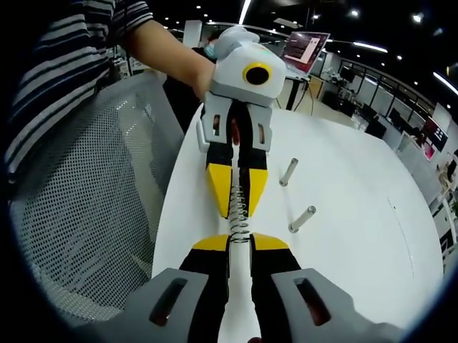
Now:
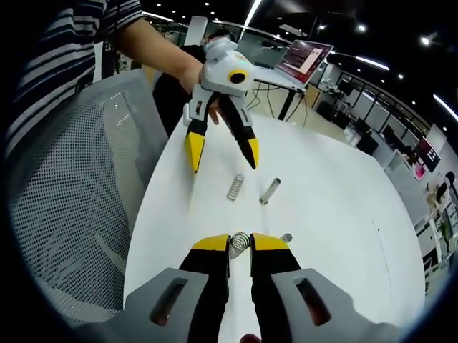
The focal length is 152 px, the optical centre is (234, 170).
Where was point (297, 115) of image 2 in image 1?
[303, 105]
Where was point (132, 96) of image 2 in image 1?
[145, 98]
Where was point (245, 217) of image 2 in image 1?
[268, 201]
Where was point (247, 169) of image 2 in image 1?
hidden
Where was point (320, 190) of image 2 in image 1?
[335, 172]
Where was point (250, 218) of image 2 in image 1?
[274, 202]
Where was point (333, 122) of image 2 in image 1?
[339, 111]
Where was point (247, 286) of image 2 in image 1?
hidden
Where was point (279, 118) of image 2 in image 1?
[287, 108]
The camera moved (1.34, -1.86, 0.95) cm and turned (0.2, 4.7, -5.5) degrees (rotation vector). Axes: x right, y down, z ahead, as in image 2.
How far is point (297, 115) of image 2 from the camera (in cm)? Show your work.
Same point in image 1: (303, 105)
Lens distortion: too large to triangulate
Depth by eye ≈ 319.8 cm
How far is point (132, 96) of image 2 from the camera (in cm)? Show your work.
Same point in image 1: (145, 98)
Lens distortion: too large to triangulate
Depth by eye ≈ 20.0 cm
